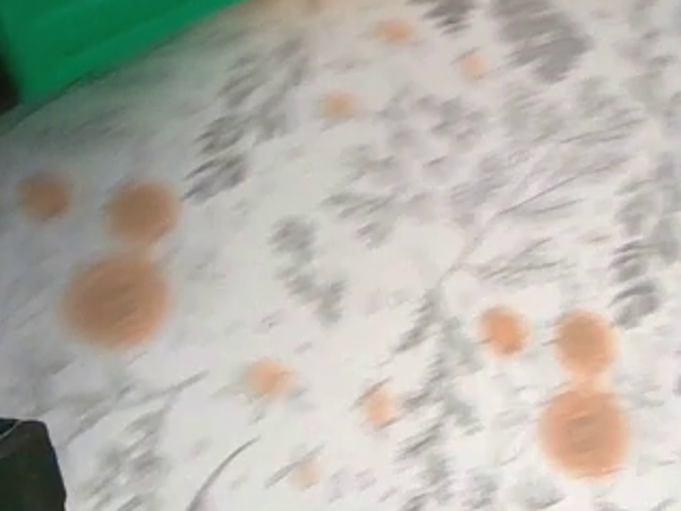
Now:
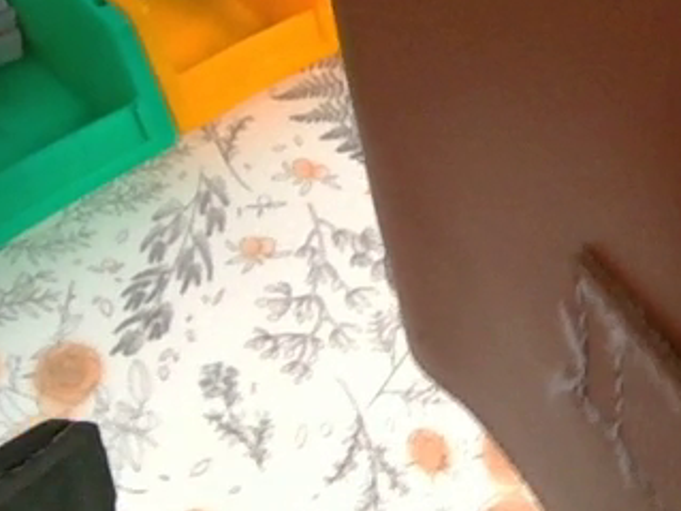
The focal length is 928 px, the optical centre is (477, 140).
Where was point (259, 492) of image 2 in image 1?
[328, 352]
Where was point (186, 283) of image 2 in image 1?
[265, 134]
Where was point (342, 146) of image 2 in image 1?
[432, 11]
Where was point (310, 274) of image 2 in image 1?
[391, 140]
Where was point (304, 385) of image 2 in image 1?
[378, 251]
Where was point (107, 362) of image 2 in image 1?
[181, 205]
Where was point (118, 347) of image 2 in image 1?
[193, 191]
